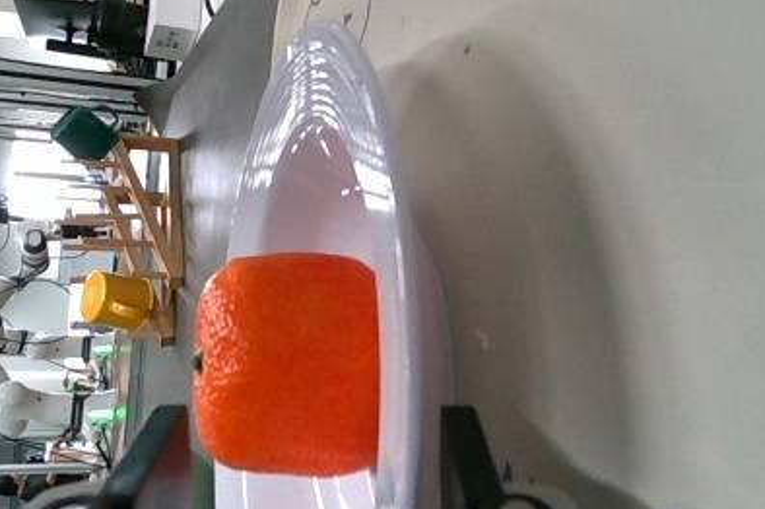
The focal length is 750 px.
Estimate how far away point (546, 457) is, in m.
0.152
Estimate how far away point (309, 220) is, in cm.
27.2
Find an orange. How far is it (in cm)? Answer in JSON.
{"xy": [292, 362], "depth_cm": 18.7}
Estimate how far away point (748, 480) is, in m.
0.105
